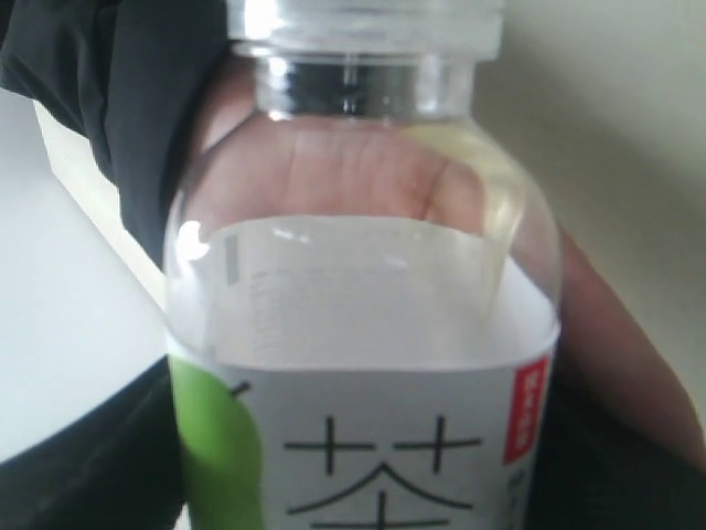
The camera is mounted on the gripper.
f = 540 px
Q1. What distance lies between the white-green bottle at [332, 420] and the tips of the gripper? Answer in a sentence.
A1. The straight-line distance between the gripper tips and the white-green bottle at [332, 420] is 42 mm.

